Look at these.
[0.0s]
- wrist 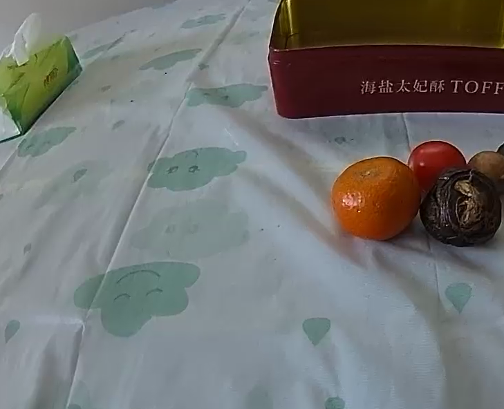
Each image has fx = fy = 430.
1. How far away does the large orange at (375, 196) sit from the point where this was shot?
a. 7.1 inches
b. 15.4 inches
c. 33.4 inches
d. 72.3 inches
a
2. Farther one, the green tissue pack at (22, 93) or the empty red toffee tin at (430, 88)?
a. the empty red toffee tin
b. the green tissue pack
b
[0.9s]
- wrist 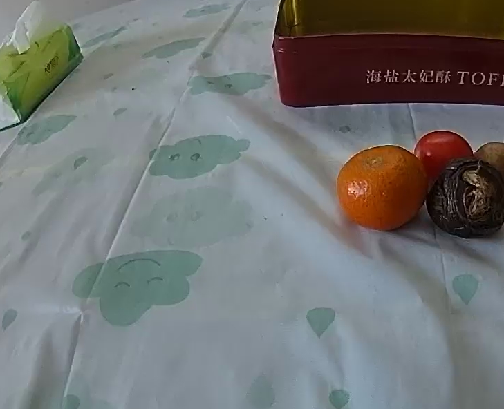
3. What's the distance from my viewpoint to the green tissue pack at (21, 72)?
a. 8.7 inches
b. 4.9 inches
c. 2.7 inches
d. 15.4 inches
d
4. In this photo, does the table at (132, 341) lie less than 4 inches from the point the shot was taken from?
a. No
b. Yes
a
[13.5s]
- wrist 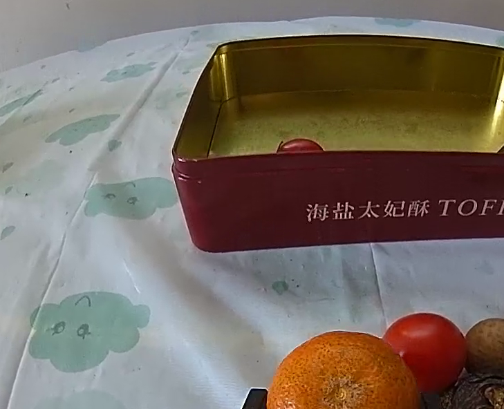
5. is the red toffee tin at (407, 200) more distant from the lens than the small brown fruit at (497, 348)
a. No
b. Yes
b
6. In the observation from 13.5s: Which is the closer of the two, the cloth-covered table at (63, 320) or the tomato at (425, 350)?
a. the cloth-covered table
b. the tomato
b
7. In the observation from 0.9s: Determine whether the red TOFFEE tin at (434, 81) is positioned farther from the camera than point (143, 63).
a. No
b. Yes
a
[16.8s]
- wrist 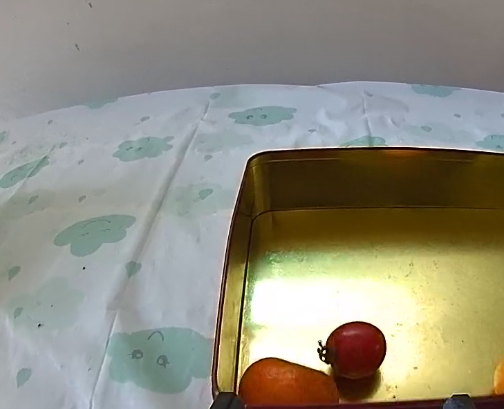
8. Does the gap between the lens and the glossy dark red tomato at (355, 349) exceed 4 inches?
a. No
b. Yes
b
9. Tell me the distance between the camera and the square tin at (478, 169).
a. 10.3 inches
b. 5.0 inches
a
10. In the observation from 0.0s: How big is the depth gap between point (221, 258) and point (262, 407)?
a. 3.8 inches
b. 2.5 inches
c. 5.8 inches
b
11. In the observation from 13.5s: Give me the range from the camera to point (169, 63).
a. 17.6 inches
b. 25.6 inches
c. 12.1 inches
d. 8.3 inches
a
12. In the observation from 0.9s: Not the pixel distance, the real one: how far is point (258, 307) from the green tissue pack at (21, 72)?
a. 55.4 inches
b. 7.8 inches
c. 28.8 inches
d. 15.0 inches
d
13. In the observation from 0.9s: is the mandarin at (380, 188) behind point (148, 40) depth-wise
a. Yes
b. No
b
